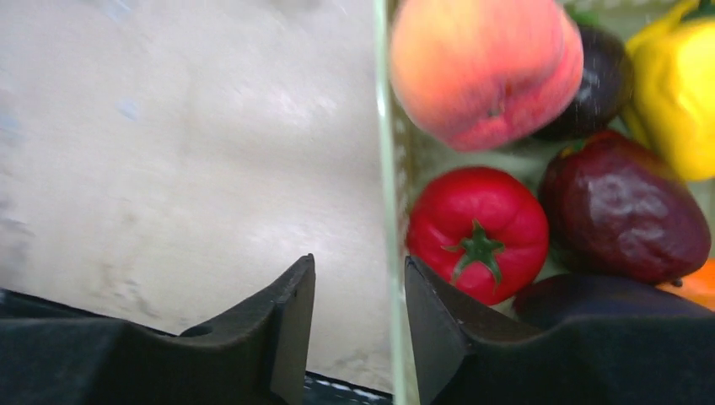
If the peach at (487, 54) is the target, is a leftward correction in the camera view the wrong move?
yes

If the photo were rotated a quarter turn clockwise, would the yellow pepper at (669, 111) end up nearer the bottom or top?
bottom

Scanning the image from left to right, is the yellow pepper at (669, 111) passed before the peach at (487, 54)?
no

